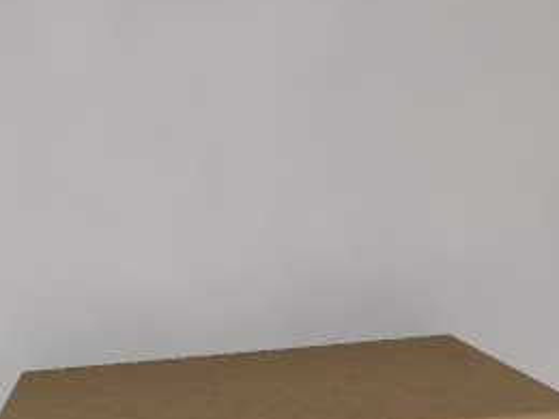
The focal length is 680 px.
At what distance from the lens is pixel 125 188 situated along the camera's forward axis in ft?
0.782

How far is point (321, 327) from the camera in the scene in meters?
0.255

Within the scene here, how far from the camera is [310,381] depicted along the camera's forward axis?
0.700 feet

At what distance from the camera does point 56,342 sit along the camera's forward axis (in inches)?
9.28

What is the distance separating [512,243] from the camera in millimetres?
267

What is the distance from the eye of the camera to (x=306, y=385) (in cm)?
20.9
